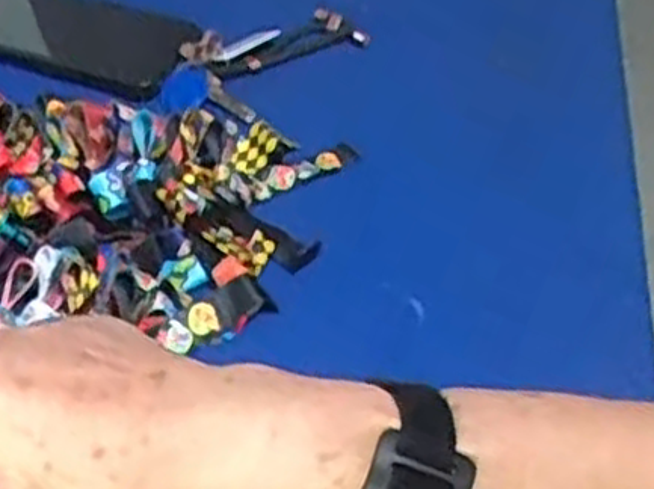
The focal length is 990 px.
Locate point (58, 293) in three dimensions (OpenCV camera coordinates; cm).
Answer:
(-13.1, 2.4, 48.4)

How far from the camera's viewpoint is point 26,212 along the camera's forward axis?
0.523 meters

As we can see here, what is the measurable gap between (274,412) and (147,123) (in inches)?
11.01

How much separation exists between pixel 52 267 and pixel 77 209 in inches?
1.71

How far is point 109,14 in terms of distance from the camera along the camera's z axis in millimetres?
704

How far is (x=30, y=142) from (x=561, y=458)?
1.204ft

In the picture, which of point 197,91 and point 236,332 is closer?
point 236,332

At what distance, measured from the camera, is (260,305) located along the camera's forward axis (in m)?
0.506

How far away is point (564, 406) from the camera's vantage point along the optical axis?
1.229ft

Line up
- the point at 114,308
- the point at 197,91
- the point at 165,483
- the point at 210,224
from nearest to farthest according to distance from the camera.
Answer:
the point at 165,483 → the point at 114,308 → the point at 210,224 → the point at 197,91

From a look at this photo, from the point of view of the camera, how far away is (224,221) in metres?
0.558

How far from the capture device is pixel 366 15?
2.478 ft

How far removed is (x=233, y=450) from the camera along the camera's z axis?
1.088 feet

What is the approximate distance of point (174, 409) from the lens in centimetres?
33.5

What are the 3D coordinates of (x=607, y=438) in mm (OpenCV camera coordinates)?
(103, 71, 366)

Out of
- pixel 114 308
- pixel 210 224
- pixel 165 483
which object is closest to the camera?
pixel 165 483

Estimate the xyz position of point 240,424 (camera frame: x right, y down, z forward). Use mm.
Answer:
(-29, 60, 334)

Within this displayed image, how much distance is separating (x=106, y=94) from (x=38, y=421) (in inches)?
14.52

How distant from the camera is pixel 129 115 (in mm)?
570

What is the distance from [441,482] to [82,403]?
12.5cm

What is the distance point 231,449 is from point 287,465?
0.019 meters

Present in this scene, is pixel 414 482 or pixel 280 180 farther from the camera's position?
pixel 280 180

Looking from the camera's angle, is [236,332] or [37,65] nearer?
[236,332]
